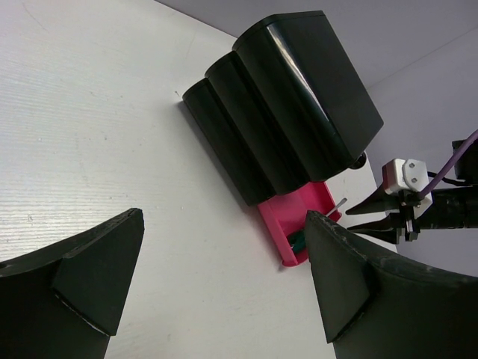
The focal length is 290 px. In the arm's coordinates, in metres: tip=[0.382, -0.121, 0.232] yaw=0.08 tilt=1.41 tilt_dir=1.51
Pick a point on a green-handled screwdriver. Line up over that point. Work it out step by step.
Green-handled screwdriver: pixel (299, 241)
Where the gripper would land: (96, 273)
Gap right in the image: about 0.283 m
Gap up in the image: about 0.077 m
Image right, in the arm's axes = (cos(yaw), sin(yaw)) = (cos(0.08), sin(0.08)) = (0.997, 0.080)
Image up, in the arm's axes = (-sin(yaw), cos(yaw)) = (-0.080, 0.997)
Move = gap right * image right + gap up * image up = 0.283 * (0.997, 0.080) + 0.077 * (-0.080, 0.997) = (0.276, 0.099) m
Target = tip + move = (0.382, -0.121) + (0.276, 0.099) = (0.658, -0.022) m
Length of the move = sqrt(0.276^2 + 0.099^2) = 0.293 m
Lined up already (within 0.02 m)? 0.293 >= 0.02, so no
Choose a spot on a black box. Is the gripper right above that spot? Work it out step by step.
Black box: pixel (292, 112)
Where the gripper would land: (96, 273)
Gap right in the image: about 0.127 m
Gap up in the image: about 0.165 m
Image right, in the arm's axes = (cos(yaw), sin(yaw)) = (cos(0.08), sin(0.08)) = (0.997, 0.080)
Image up, in the arm's axes = (-sin(yaw), cos(yaw)) = (-0.080, 0.997)
Move = gap right * image right + gap up * image up = 0.127 * (0.997, 0.080) + 0.165 * (-0.080, 0.997) = (0.113, 0.175) m
Target = tip + move = (0.382, -0.121) + (0.113, 0.175) = (0.495, 0.054) m
Length of the move = sqrt(0.113^2 + 0.175^2) = 0.208 m
Lined up (within 0.02 m)? 0.208 >= 0.02, so no
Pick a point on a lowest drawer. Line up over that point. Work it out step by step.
Lowest drawer: pixel (293, 215)
Where the gripper would land: (96, 273)
Gap right in the image: about 0.300 m
Gap up in the image: about 0.131 m
Image right, in the arm's axes = (cos(yaw), sin(yaw)) = (cos(0.08), sin(0.08)) = (0.997, 0.080)
Image up, in the arm's axes = (-sin(yaw), cos(yaw)) = (-0.080, 0.997)
Move = gap right * image right + gap up * image up = 0.300 * (0.997, 0.080) + 0.131 * (-0.080, 0.997) = (0.289, 0.155) m
Target = tip + move = (0.382, -0.121) + (0.289, 0.155) = (0.671, 0.034) m
Length of the move = sqrt(0.289^2 + 0.155^2) = 0.328 m
Lined up already (within 0.02 m)? 0.328 >= 0.02, so no
